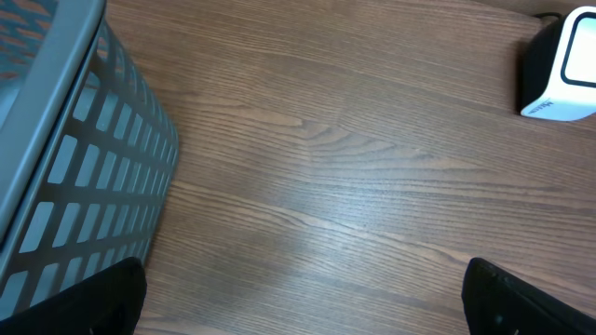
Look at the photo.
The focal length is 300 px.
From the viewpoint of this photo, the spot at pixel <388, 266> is 38.8 centimeters away.
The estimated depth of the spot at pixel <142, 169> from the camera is 28.3 centimeters.
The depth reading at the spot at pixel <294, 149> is 40.5 centimeters.
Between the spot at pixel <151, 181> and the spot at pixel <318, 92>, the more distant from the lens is the spot at pixel <318, 92>.
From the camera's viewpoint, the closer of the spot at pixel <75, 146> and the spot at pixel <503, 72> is the spot at pixel <75, 146>.
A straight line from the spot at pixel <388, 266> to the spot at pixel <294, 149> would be 19.5 centimeters long.
